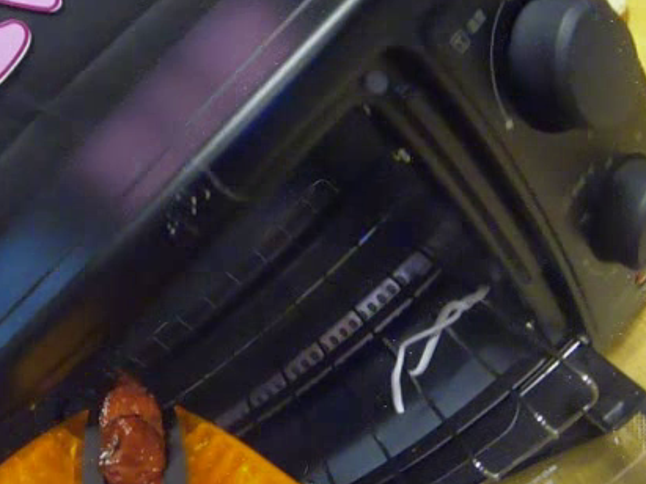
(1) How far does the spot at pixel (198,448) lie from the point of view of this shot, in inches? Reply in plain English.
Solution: Roughly 4.6 inches.
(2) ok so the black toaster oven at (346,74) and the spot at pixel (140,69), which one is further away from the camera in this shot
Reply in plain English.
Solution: the spot at pixel (140,69)
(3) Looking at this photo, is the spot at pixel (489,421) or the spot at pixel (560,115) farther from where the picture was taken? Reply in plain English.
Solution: The spot at pixel (489,421) lies farther out.
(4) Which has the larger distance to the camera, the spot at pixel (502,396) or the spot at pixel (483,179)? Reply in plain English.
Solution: The spot at pixel (502,396) is the farther one.
